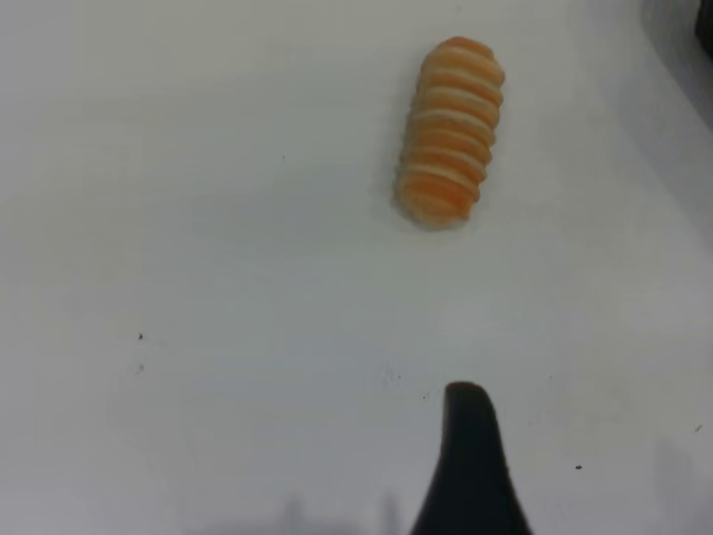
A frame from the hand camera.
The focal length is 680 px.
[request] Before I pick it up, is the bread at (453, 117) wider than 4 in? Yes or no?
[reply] no
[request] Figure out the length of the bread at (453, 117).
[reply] About 5.7 in, I think.
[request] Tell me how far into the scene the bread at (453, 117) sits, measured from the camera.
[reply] Looks like 19.0 in.
